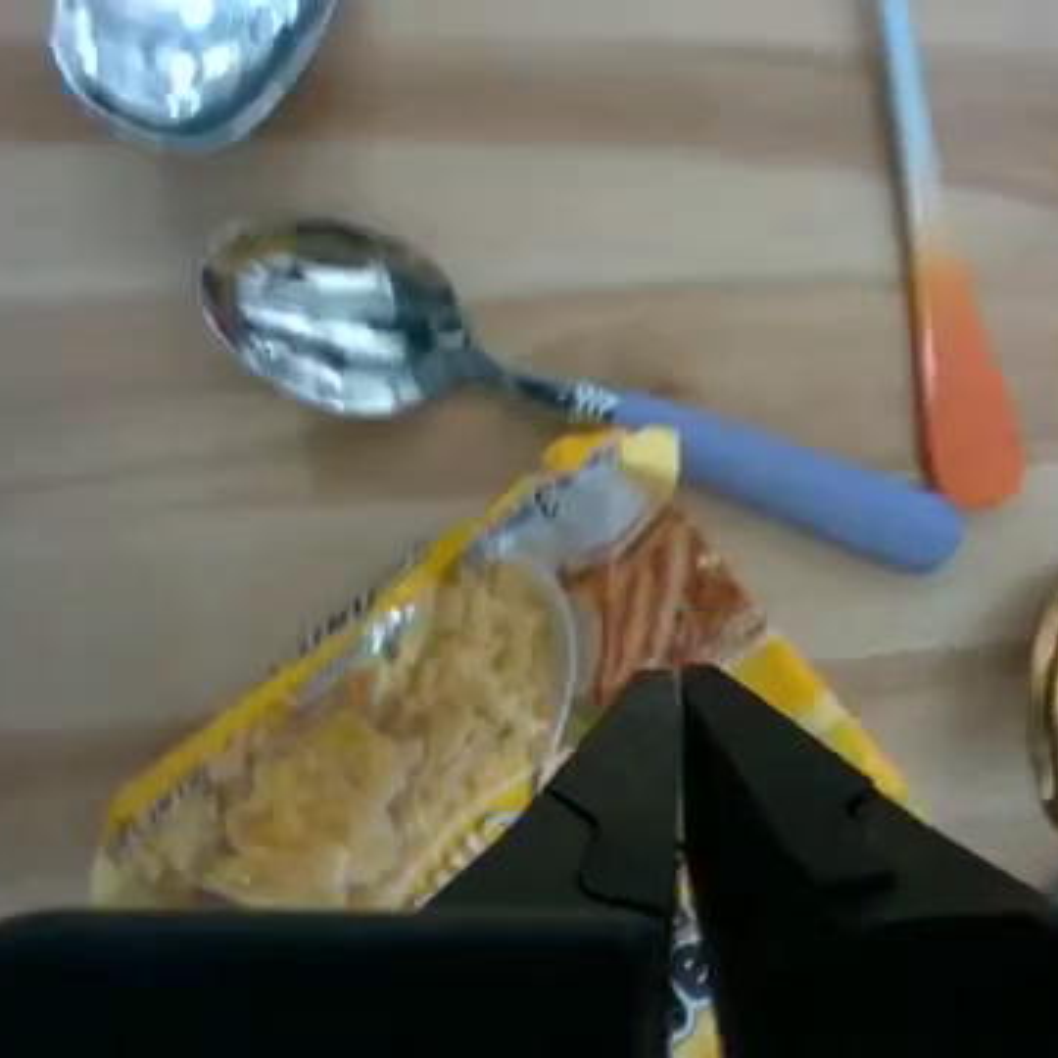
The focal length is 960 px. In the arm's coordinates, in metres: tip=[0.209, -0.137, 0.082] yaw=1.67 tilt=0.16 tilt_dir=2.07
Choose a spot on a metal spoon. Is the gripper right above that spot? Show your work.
Metal spoon: pixel (333, 310)
Spot straight below the gripper: (590, 539)
Offset right in the image ≈ -0.045 m
Offset up in the image ≈ 0.040 m
Image right, in the arm's axes = (cos(yaw), sin(yaw)) = (cos(1.67), sin(1.67)) = (-0.099, 0.995)
Image up, in the arm's axes = (-sin(yaw), cos(yaw)) = (-0.995, -0.099)
Move = offset right × image right + offset up × image up = -0.045 × (-0.099, 0.995) + 0.040 × (-0.995, -0.099) = (-0.035, -0.049) m
New position = tip + move = (0.209, -0.137) + (-0.035, -0.049) = (0.174, -0.186) m
Length of the move = √((-0.035)² + (-0.049)²) = 0.060 m
Lined up (within 0.02 m)? 0.060 ≥ 0.02, so no
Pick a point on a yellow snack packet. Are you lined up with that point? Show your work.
Yellow snack packet: pixel (365, 768)
Spot straight below the gripper: (590, 539)
Offset right in the image ≈ -0.042 m
Offset up in the image ≈ -0.040 m
Image right, in the arm's axes = (cos(yaw), sin(yaw)) = (cos(1.67), sin(1.67)) = (-0.099, 0.995)
Image up, in the arm's axes = (-sin(yaw), cos(yaw)) = (-0.995, -0.099)
Move = offset right × image right + offset up × image up = -0.042 × (-0.099, 0.995) + (-0.040) × (-0.995, -0.099) = (0.044, -0.038) m
New position = tip + move = (0.209, -0.137) + (0.044, -0.038) = (0.253, -0.175) m
Length of the move = √(0.044² + (-0.038)²) = 0.058 m
Lined up (within 0.02 m)? 0.058 ≥ 0.02, so no
